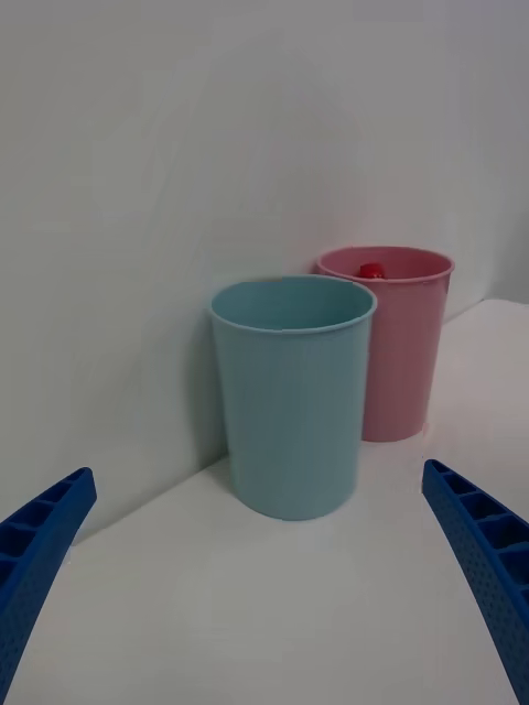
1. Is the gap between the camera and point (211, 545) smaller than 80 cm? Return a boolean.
true
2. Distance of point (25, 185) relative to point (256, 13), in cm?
Roughly 27.5 cm in a straight line.
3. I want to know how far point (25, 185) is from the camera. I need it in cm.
I'd estimate 33.0 cm.
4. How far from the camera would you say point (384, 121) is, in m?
Maybe 0.578 m.
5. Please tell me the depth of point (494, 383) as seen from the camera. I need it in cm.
Close to 68.3 cm.
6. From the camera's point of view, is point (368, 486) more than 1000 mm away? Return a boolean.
false
